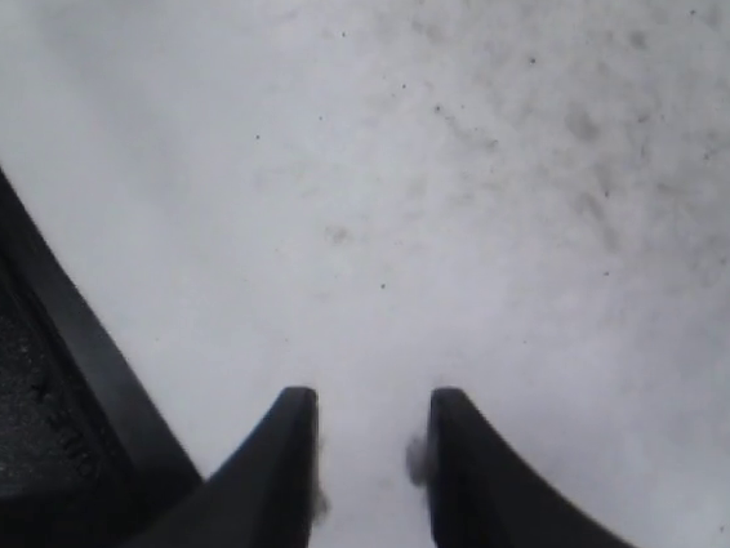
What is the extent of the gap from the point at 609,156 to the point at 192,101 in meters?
0.21

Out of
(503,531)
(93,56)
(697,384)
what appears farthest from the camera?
(93,56)

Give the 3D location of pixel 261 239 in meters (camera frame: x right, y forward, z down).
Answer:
(-0.053, 0.321, -0.018)

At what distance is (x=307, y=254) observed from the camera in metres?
0.32

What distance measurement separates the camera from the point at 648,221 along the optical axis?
12.28 inches

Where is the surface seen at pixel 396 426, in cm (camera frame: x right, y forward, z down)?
(1.5, 30.8, 7.4)

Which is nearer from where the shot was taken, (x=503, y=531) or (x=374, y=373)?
(x=503, y=531)

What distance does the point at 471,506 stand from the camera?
0.278ft

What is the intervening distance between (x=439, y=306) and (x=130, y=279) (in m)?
0.15

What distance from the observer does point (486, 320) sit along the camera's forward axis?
12.26 inches

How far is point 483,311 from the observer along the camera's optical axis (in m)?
0.31

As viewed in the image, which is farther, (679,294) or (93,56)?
(93,56)

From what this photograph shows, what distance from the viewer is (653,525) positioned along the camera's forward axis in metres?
0.30

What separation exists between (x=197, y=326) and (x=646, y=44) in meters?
0.27

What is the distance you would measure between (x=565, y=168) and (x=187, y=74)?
0.20m

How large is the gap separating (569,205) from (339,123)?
12.4 centimetres

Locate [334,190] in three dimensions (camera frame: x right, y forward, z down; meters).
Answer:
(-0.015, 0.322, -0.043)

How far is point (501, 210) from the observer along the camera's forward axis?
31.7 cm

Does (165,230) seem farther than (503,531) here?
Yes

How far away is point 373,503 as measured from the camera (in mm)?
305

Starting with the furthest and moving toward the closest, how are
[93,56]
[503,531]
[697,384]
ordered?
[93,56] > [697,384] > [503,531]

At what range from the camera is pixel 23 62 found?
1.104ft

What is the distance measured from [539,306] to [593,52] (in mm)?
134
